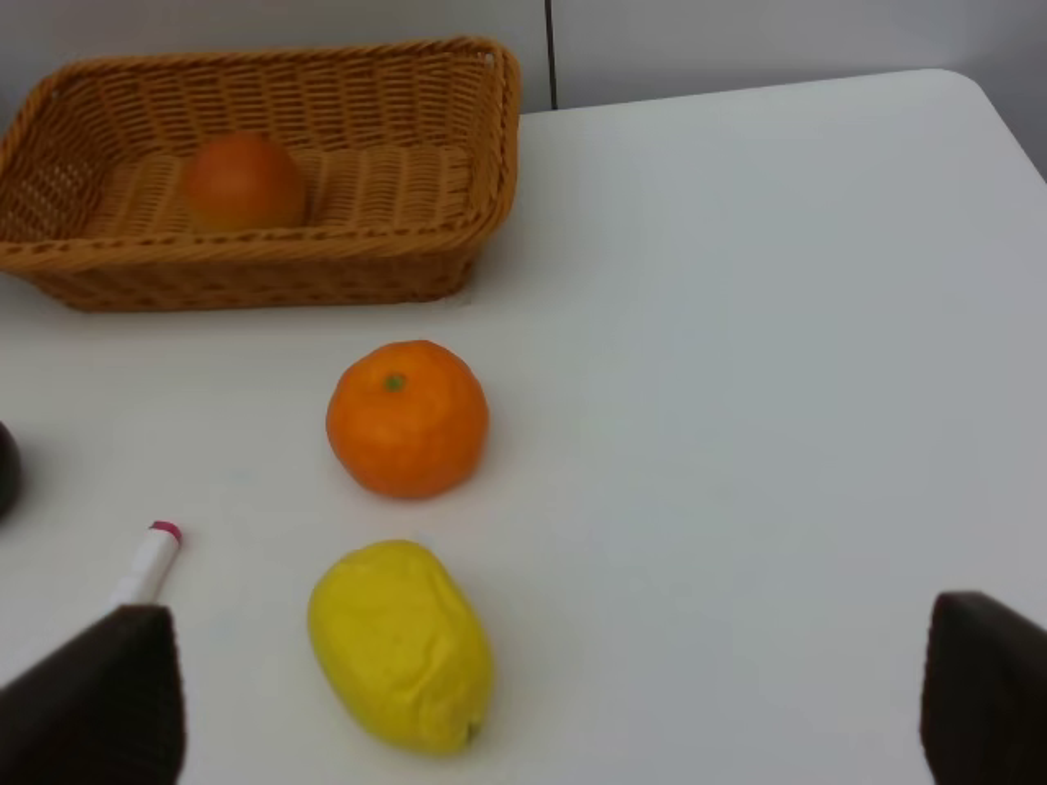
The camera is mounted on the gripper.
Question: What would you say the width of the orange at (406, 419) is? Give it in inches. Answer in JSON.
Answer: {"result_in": 2.7}

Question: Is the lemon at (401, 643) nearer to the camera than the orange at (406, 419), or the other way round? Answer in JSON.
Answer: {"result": "lemon"}

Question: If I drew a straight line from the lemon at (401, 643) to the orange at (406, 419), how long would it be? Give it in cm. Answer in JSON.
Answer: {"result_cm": 10.4}

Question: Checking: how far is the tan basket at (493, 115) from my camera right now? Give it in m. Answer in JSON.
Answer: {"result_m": 0.569}

